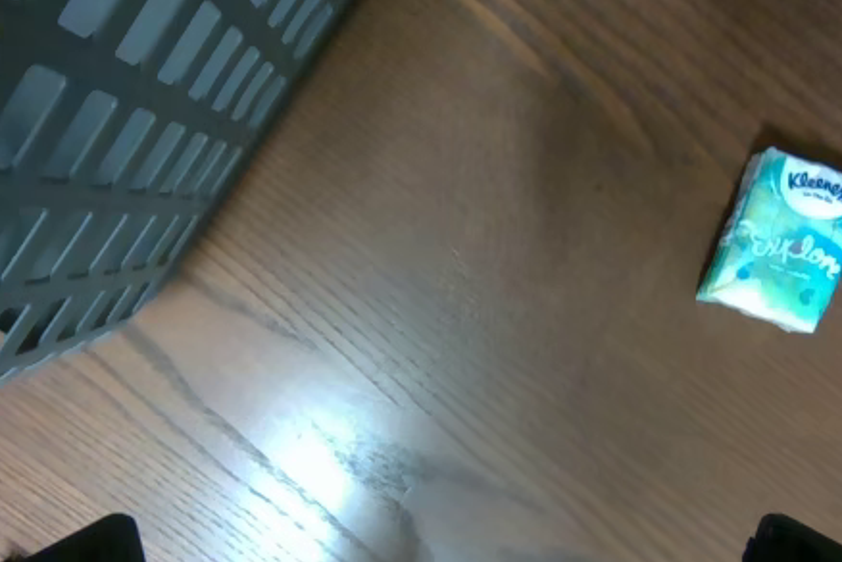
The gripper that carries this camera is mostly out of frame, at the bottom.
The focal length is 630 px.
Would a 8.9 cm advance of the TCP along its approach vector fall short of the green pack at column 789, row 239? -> Yes.
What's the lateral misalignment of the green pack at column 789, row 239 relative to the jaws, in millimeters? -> right: 159
